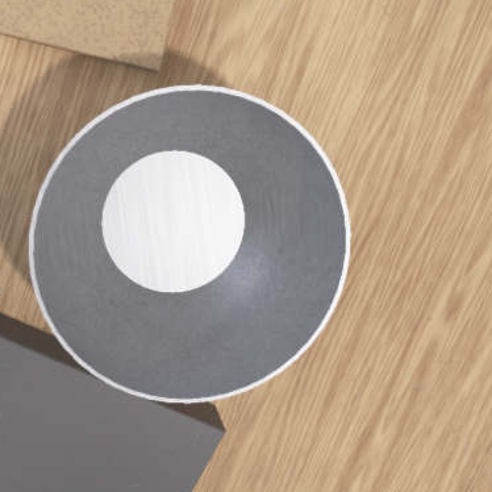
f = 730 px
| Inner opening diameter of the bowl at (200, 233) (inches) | 5.4 |
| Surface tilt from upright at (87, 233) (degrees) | 43 |
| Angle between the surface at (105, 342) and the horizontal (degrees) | 71 |
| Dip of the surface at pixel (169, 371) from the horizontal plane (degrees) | 77 |
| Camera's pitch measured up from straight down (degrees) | 18 |
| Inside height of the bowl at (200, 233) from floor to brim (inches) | 2.8 |
